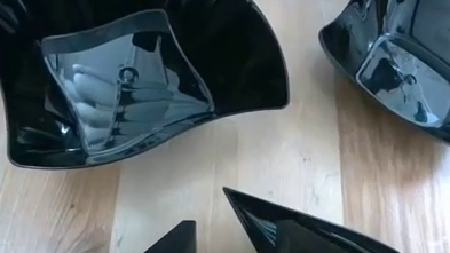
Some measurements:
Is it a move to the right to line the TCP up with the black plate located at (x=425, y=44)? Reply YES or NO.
YES

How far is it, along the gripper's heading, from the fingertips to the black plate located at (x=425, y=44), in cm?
about 8.4 centimetres

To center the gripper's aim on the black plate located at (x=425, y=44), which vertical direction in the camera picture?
up

